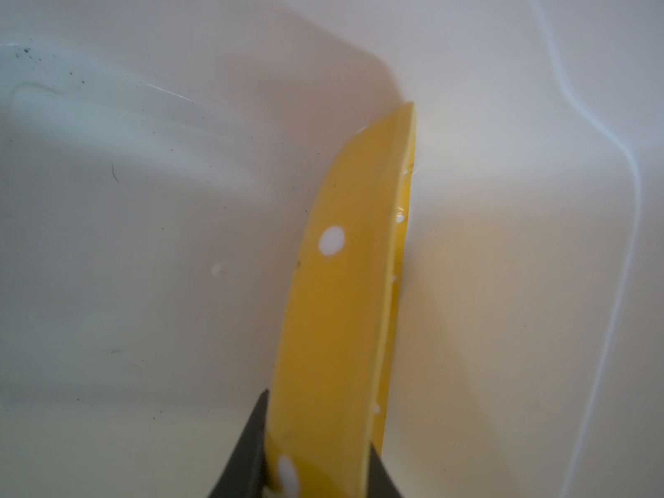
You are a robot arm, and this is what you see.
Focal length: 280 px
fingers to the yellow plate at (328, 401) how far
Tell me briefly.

The yellow plate sits 1.6 inches from the gripper's fingertips.

